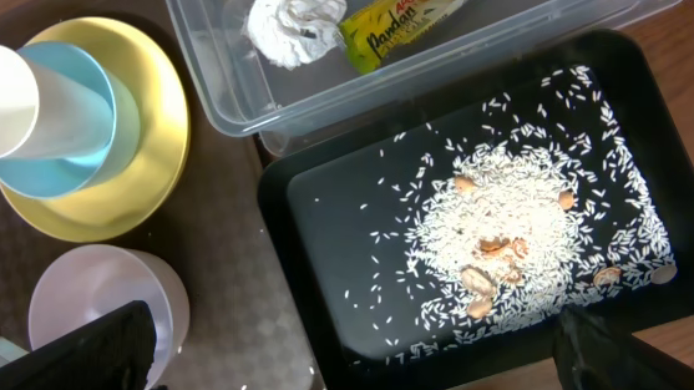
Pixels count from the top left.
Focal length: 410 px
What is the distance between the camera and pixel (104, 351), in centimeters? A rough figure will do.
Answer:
8 centimeters
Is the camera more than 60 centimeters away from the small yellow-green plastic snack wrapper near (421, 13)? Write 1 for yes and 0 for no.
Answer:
0
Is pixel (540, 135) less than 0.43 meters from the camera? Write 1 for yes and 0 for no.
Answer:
1
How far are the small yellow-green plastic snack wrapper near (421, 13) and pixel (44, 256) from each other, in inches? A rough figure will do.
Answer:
15 inches
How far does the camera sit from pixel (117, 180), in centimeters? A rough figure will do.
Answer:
34 centimeters
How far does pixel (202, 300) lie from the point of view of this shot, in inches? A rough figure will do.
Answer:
13 inches
